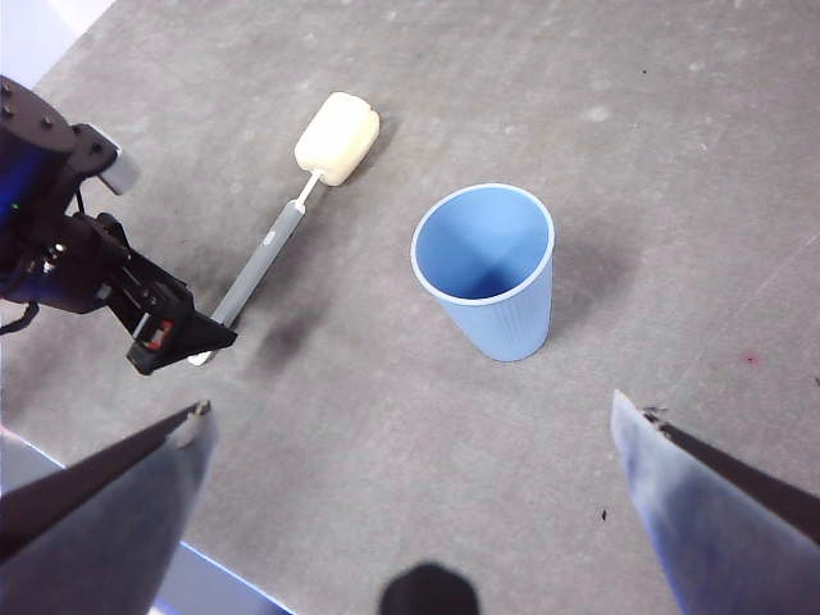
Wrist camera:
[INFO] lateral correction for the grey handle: 14.6 centimeters to the left
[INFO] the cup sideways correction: 4.4 centimeters to the right
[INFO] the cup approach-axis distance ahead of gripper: 25.9 centimeters
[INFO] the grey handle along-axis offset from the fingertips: 36.3 centimeters
